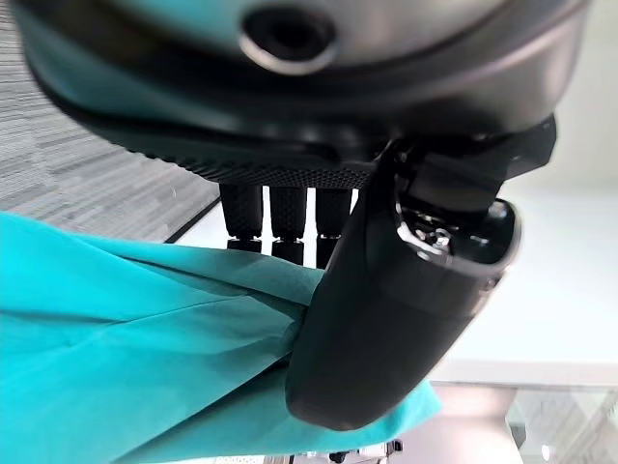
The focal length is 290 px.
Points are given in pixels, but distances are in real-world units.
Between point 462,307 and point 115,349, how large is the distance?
0.122m

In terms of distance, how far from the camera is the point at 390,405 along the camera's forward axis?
0.086 metres

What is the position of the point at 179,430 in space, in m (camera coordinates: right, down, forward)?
(-0.052, 0.067, 0.105)

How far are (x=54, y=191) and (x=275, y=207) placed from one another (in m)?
0.971

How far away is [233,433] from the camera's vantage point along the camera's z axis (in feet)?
0.353

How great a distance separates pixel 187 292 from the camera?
0.393 feet

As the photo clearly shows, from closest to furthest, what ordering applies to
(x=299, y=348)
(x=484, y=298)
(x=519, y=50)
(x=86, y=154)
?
1. (x=519, y=50)
2. (x=484, y=298)
3. (x=299, y=348)
4. (x=86, y=154)

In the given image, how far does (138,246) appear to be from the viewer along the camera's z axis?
131mm

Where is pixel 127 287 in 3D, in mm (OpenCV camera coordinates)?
(-80, 18, 120)

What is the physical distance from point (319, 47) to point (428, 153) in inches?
1.20

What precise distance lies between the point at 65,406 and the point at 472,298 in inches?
5.25

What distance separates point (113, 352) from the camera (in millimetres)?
111

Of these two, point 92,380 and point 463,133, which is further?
point 92,380

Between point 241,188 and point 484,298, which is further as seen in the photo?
point 241,188

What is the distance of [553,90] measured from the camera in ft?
0.163

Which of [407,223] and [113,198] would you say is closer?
[407,223]

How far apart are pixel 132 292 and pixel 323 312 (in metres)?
0.088

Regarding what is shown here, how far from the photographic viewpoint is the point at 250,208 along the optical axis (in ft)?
0.404

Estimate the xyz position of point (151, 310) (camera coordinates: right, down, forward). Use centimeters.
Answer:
(-7.0, 2.8, 12.0)

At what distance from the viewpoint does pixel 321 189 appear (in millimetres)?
120

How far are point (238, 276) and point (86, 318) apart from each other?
0.063 m

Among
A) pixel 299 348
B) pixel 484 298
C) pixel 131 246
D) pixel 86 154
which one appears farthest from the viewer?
pixel 86 154

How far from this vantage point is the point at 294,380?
9.3cm
